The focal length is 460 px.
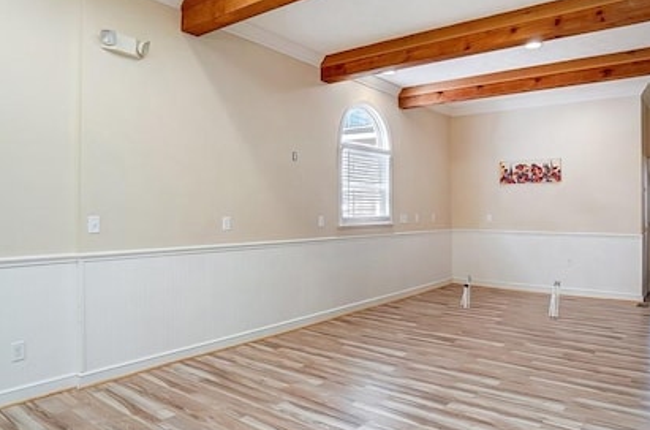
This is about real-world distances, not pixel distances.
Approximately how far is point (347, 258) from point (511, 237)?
3037mm

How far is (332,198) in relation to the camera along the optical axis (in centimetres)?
554

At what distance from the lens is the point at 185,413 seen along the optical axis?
118 inches

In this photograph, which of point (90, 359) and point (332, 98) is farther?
point (332, 98)

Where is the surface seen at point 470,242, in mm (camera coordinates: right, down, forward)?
(2473, 471, 7551)

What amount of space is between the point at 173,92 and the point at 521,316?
4355 millimetres

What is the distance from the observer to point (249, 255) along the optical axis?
462 cm

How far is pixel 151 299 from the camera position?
153 inches

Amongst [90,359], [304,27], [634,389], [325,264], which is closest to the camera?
[634,389]

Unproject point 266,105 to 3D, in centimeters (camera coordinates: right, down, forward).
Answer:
(-56, -110, 480)

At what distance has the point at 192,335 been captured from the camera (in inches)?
164

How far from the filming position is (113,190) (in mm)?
3681

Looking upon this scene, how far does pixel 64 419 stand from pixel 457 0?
4.10 meters

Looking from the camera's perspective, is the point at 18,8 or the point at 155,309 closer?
the point at 18,8

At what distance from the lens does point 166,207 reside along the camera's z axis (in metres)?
4.00

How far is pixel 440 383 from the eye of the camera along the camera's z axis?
3.30 m

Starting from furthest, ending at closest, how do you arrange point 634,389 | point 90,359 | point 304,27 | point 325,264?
point 325,264 > point 304,27 > point 90,359 > point 634,389

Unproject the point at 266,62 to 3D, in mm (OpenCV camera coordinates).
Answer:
(-558, -1528, 4796)

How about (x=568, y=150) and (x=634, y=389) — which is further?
(x=568, y=150)

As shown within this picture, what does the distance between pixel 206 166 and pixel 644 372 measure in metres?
4.00

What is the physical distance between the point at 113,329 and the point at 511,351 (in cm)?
328

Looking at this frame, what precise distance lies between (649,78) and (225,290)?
18.9 feet
